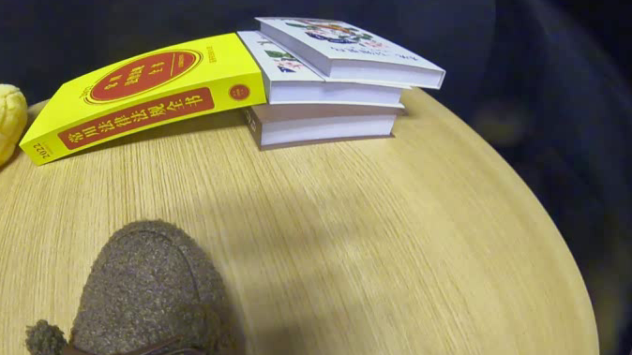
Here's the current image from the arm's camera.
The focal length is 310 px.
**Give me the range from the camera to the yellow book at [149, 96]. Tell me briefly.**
Maybe 247mm.

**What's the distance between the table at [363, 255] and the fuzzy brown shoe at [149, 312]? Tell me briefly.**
About 151mm, straight-line.

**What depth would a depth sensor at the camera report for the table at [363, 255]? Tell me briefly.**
It's about 211mm away.

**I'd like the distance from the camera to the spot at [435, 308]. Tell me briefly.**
About 188mm from the camera.

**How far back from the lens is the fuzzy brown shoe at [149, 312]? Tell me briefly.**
Somewhere near 99mm.

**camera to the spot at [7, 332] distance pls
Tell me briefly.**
The camera is 105mm from the spot at [7, 332].

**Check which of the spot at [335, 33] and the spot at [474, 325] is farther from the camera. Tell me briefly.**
That's the spot at [335, 33].

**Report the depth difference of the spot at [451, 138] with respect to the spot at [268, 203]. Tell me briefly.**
Depth difference is 132mm.

